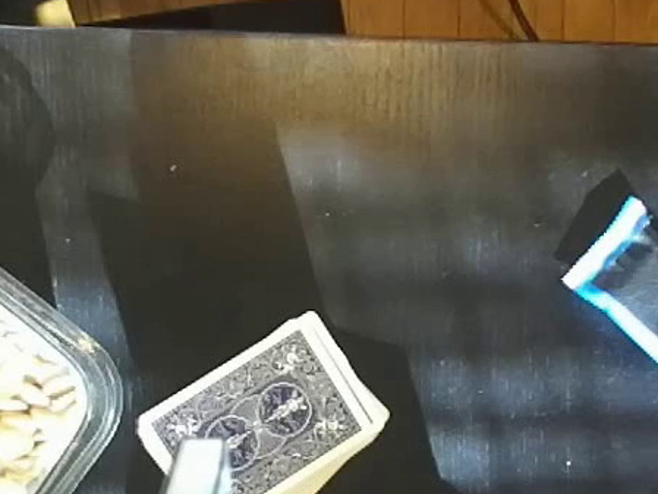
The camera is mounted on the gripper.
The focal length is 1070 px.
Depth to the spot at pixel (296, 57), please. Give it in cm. 49.3
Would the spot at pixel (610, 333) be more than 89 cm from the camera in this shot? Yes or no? No.
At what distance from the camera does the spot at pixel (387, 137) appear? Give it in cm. 49.8
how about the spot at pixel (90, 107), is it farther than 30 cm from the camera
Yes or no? Yes.
